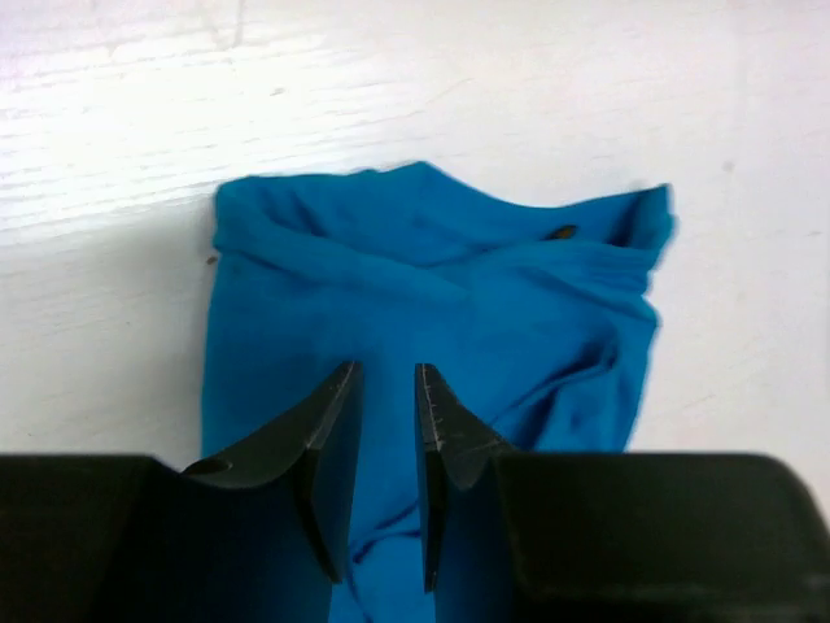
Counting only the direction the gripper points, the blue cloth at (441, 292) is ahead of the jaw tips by 2.1 inches.
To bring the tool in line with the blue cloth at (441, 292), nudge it right.
